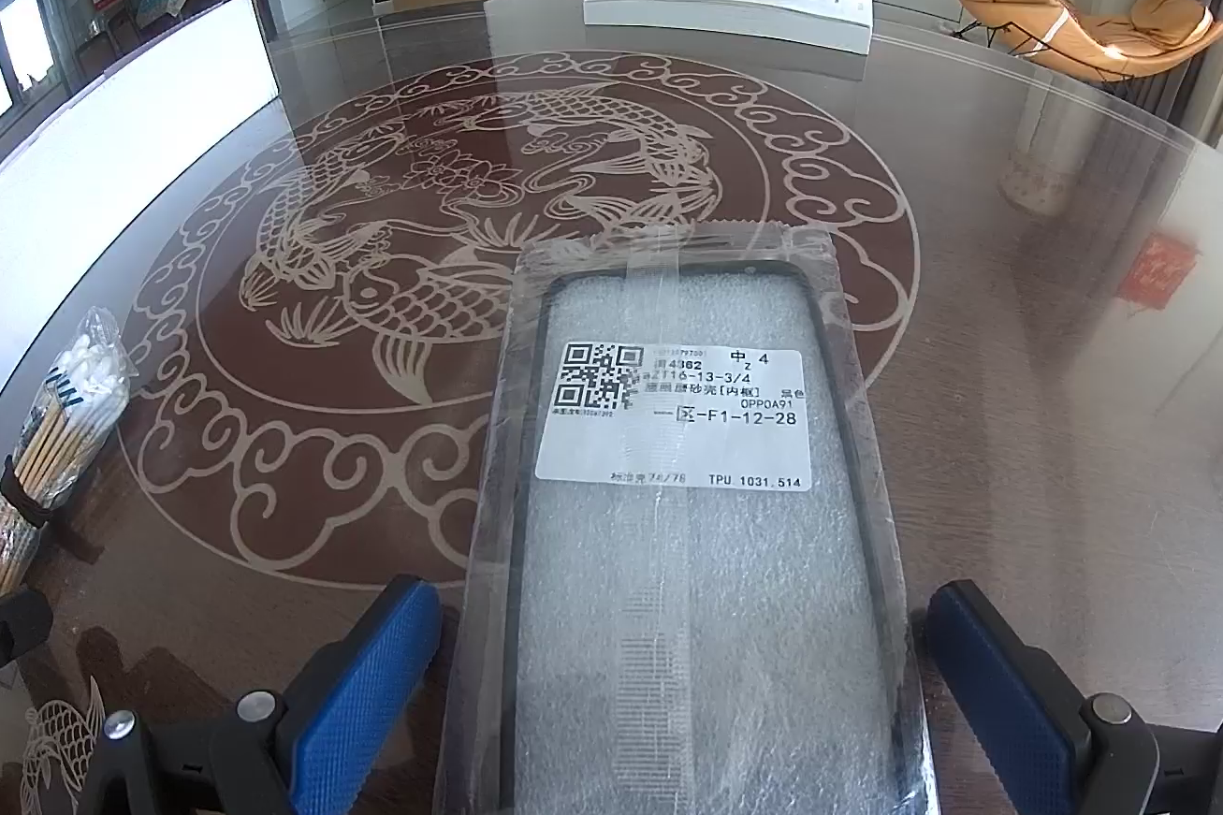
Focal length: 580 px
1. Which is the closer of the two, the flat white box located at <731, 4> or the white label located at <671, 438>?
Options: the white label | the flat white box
the white label
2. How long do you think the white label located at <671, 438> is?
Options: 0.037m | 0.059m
0.059m
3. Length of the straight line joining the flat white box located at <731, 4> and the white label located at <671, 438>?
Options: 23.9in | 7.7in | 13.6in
13.6in
